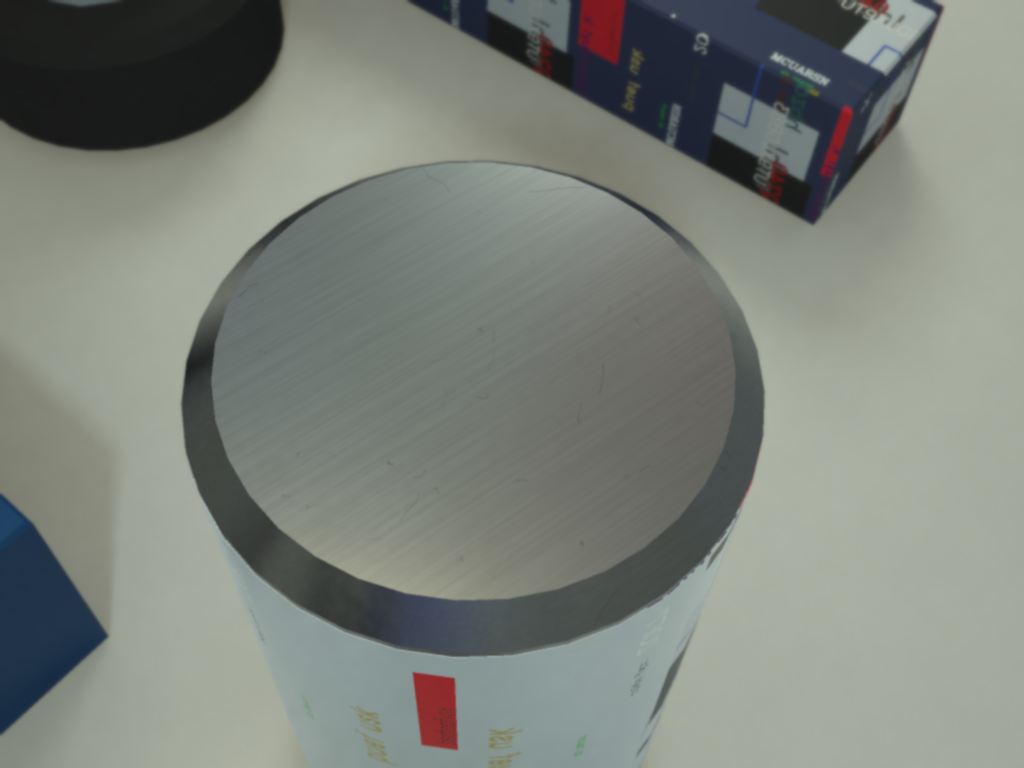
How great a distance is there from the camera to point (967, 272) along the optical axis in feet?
0.994

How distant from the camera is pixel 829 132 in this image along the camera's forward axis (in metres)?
0.284

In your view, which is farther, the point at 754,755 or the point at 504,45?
the point at 504,45

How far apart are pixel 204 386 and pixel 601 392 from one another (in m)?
0.044

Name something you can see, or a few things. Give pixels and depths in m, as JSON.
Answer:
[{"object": "can", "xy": [473, 463], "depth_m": 0.132}]

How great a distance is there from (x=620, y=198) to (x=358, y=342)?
38mm

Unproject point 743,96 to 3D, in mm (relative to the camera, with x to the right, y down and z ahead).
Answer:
(54, -67, 293)

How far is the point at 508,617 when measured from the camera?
12.4cm

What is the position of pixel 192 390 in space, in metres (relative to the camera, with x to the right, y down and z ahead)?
(-0.035, 0.001, 0.139)

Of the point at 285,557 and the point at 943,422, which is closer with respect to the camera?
the point at 285,557

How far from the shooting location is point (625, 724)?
0.167 meters

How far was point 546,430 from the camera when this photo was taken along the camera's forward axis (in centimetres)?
13.4

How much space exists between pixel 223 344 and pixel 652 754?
0.450ft

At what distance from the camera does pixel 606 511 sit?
0.129 m

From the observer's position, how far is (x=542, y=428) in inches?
5.30

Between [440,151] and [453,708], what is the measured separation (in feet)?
0.671

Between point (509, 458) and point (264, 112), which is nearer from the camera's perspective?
point (509, 458)

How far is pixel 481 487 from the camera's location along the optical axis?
13.1 cm
